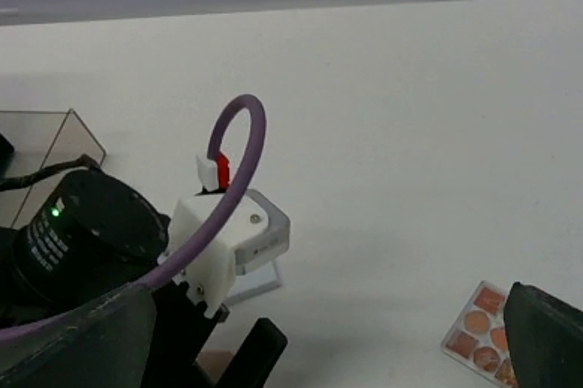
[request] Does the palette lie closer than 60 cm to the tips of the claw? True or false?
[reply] True.
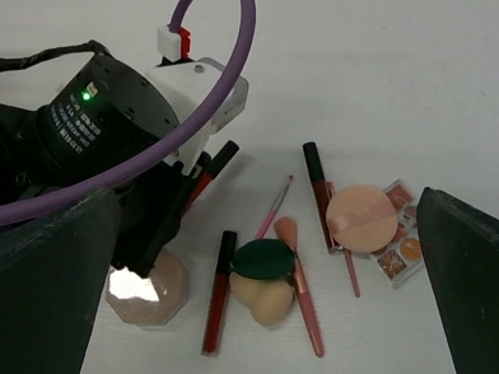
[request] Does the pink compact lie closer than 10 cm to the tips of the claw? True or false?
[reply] False.
